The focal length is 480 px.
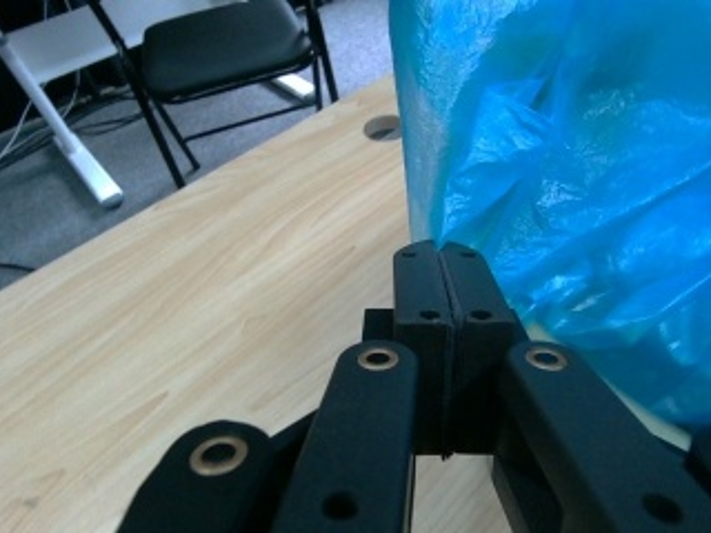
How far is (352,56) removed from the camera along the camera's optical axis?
192.4cm

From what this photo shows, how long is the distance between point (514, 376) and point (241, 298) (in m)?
0.330

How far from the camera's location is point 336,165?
479mm

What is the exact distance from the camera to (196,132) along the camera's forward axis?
5.460 ft

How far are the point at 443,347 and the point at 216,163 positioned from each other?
62.03 inches

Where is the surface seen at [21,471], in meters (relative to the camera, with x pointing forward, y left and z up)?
(0.312, 0.208, -0.128)

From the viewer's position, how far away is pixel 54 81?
1.799m

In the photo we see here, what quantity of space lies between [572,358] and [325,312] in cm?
29.4

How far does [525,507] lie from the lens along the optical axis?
6.9cm

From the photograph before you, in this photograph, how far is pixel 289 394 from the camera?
0.321 m

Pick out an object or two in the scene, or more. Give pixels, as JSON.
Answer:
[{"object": "blue plastic bag", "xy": [629, 189]}]

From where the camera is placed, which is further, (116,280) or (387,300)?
(116,280)

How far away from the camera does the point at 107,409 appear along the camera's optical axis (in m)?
0.332

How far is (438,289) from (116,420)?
0.307 m

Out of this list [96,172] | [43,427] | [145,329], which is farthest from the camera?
[96,172]

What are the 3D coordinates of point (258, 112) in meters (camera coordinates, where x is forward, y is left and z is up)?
(1.705, 0.335, 0.540)

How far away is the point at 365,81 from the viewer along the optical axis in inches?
70.16

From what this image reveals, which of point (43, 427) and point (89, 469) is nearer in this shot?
point (89, 469)
